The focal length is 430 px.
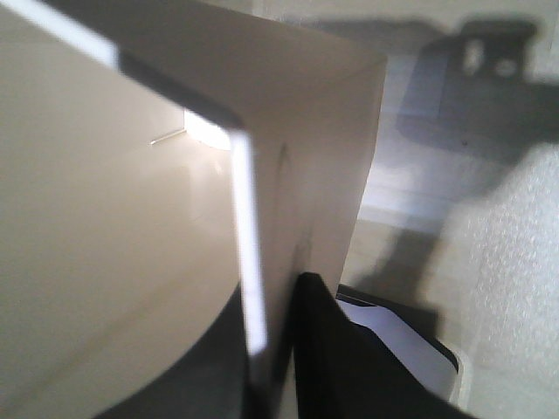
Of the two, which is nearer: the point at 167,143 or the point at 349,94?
the point at 349,94

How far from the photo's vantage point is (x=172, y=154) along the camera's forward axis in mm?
486

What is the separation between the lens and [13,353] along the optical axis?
0.748 feet

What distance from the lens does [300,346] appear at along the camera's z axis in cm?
8.0

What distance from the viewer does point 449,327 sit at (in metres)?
0.717

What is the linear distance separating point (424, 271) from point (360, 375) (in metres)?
0.706

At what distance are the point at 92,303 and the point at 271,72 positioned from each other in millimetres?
225

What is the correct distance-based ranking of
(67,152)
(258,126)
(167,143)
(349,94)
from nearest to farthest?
(258,126) < (349,94) < (67,152) < (167,143)

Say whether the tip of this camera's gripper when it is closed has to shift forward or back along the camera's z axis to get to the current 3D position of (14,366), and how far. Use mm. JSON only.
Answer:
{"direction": "forward", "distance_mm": 104}

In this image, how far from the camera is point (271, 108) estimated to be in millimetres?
93

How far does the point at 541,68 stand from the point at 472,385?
50.3cm

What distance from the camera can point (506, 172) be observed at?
2.126ft

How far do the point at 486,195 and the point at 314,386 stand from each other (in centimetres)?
67.3

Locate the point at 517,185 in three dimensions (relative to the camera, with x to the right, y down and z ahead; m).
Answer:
(0.347, -0.015, 0.644)

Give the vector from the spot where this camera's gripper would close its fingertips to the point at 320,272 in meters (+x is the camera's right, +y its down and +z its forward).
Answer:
(0.016, 0.001, 0.055)

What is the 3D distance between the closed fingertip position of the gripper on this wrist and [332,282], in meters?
0.107

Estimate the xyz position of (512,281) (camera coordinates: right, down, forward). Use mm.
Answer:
(351, 131, 668)

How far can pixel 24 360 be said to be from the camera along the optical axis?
23.2 cm

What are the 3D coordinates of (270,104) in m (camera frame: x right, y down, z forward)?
(-0.002, -0.020, 0.094)

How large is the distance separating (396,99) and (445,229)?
0.740 ft

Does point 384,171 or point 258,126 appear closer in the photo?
point 258,126

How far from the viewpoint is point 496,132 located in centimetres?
64.5

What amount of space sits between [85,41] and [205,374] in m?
0.065

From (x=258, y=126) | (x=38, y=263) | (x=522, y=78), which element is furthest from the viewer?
(x=522, y=78)

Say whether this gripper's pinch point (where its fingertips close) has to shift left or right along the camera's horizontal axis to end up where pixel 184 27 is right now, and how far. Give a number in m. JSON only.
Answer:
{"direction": "left", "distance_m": 0.027}

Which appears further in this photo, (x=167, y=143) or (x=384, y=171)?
(x=384, y=171)

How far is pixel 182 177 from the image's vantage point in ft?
1.545
